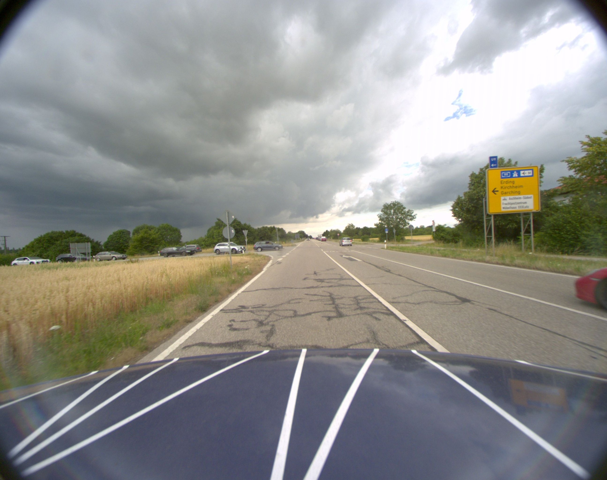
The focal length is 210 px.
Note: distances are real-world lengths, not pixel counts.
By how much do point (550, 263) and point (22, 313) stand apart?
15.5 meters

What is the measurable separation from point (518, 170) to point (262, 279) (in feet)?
46.3

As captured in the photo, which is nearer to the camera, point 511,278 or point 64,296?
point 64,296

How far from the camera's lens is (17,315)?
3595 millimetres

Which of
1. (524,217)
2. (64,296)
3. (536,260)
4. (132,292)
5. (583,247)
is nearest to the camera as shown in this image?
(64,296)

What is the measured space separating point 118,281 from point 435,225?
112 ft

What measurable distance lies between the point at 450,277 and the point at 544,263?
4.86 m

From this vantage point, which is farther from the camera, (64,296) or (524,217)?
(524,217)

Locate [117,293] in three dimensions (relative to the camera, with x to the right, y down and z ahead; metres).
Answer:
(-4.55, 1.24, 5.18)

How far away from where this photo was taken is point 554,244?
13573 mm

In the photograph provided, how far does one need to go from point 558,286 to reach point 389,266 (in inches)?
224

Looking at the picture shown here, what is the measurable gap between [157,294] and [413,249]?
61.3ft

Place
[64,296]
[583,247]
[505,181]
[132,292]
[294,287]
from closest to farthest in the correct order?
[64,296], [132,292], [294,287], [505,181], [583,247]

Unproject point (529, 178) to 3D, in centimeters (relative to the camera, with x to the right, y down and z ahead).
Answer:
(1172, -333, 1113)

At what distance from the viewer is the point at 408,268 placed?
33.4 feet

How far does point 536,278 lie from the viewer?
7.05 meters

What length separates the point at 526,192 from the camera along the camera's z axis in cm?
1114

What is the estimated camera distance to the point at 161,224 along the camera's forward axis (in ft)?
183

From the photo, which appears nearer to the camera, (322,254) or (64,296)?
(64,296)

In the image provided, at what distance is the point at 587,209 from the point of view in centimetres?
1221

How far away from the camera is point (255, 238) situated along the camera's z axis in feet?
213

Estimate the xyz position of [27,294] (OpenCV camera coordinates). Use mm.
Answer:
(-5795, 1091, 4460)

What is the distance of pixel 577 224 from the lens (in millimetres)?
12583
